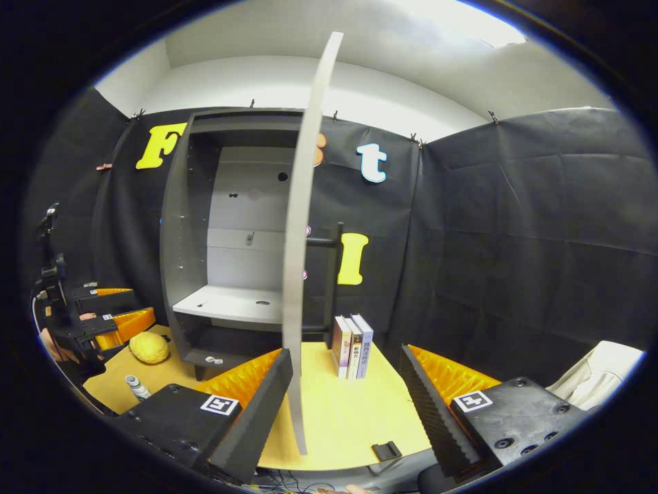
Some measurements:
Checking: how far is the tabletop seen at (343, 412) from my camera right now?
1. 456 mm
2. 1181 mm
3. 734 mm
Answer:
1
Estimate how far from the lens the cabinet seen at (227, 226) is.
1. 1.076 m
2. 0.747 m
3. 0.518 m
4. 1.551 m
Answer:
2
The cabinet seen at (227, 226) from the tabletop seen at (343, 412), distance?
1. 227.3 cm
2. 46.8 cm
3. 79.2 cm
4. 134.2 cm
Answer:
3
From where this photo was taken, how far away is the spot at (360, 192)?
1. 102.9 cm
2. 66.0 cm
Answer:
1
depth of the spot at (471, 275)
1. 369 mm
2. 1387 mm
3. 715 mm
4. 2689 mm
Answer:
3
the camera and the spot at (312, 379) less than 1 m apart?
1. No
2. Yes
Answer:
2
